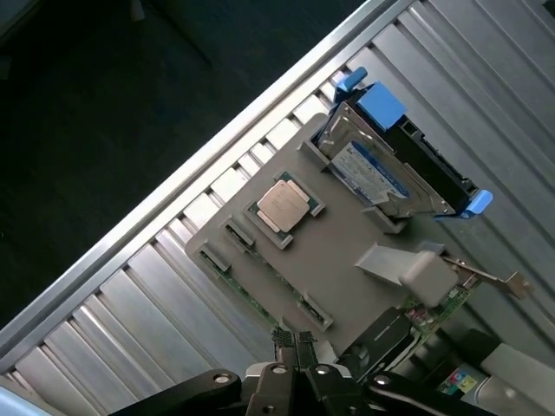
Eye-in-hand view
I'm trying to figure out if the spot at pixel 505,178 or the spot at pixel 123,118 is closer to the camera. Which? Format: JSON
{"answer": "spot at pixel 505,178"}
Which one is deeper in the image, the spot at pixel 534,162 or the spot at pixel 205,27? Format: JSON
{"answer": "spot at pixel 205,27"}
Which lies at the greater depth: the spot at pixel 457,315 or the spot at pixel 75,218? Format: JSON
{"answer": "spot at pixel 75,218"}
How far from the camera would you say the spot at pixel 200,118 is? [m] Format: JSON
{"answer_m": 1.222}
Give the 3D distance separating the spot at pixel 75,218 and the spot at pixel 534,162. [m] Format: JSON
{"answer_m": 1.289}
